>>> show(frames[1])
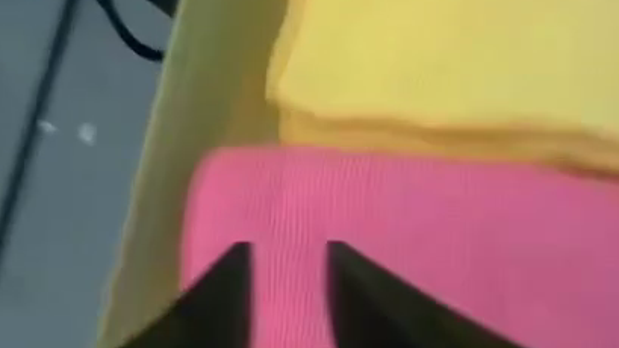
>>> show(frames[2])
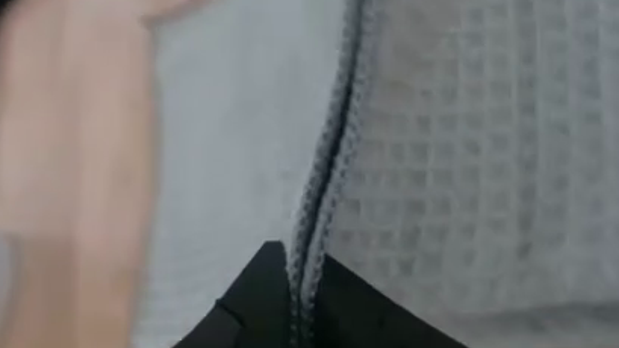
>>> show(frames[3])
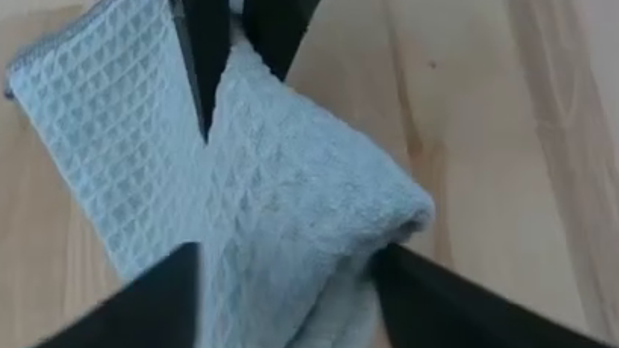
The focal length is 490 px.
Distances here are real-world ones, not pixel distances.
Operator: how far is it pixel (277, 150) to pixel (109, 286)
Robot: 11.5 cm
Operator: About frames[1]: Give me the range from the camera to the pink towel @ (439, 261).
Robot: 14.7 cm
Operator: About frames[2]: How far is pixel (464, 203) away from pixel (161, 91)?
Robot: 17.3 cm
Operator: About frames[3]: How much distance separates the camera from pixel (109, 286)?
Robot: 18.7 cm
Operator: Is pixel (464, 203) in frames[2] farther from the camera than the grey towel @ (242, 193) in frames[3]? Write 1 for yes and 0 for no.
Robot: 1
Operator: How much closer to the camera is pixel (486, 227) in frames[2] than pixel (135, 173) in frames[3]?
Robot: 4.0 cm
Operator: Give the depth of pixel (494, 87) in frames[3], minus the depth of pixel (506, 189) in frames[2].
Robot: 5.9 cm
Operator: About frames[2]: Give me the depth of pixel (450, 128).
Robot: 15.8 cm
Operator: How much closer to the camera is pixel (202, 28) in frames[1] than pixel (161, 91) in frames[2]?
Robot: 8.3 cm
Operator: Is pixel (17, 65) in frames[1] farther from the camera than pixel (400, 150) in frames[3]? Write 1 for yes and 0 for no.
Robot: 1
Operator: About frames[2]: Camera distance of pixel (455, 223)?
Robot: 14.9 cm
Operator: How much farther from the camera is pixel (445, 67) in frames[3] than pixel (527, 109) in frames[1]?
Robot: 5.4 cm
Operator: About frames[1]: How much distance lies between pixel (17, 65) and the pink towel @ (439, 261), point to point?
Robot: 178.3 cm
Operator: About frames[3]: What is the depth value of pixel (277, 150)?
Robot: 11.4 cm
